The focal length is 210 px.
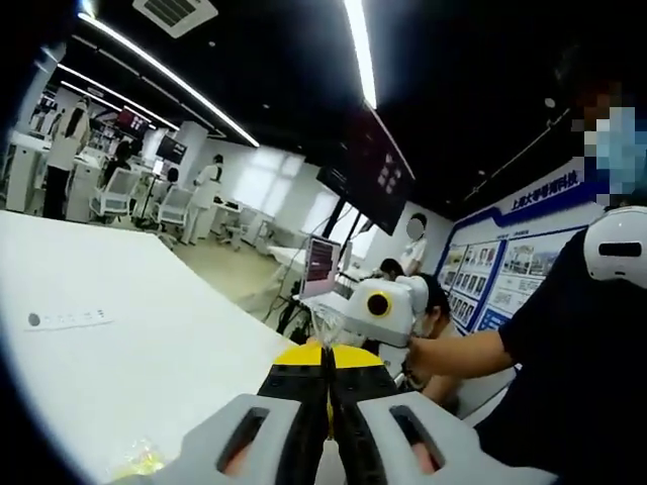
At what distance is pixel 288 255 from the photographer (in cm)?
216.9

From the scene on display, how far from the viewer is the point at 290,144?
501.0 cm

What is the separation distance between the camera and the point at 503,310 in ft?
4.46

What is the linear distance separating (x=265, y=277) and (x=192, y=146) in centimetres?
470.3

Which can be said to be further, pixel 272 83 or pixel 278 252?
pixel 272 83

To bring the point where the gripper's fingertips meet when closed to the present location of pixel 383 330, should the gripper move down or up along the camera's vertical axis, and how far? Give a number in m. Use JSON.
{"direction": "down", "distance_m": 0.039}

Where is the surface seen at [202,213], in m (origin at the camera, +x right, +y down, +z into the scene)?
(-2.133, -0.495, 3.191)

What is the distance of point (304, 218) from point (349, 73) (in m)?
3.35

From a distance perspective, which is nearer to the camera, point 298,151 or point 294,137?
point 294,137

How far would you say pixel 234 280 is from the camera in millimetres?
2720

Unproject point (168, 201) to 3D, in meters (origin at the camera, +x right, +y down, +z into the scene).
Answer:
(-2.111, -0.545, 2.224)

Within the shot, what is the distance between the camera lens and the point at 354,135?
0.64m

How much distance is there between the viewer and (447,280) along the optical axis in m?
3.14

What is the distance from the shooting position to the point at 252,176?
5.09 meters

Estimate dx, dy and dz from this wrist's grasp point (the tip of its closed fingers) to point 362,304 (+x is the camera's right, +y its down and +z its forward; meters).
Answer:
(0.039, 0.014, 0.090)

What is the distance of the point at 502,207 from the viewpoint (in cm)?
202.6

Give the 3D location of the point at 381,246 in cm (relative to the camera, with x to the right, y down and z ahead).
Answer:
(115.3, 7.1, 448.9)

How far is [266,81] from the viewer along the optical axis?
8.015 ft

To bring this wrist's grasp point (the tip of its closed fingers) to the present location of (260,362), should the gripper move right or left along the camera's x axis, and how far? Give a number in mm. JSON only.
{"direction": "left", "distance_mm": 170}

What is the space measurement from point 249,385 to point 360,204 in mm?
685

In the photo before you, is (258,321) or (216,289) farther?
(216,289)

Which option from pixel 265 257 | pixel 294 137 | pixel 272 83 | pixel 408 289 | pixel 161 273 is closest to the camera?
pixel 408 289

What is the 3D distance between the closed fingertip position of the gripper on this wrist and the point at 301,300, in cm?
64.4

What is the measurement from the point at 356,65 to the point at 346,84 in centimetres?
80.9

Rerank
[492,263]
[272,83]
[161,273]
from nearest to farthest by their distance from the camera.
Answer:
[161,273], [492,263], [272,83]

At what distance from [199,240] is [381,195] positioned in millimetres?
3749

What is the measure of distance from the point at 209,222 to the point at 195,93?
258.0 centimetres
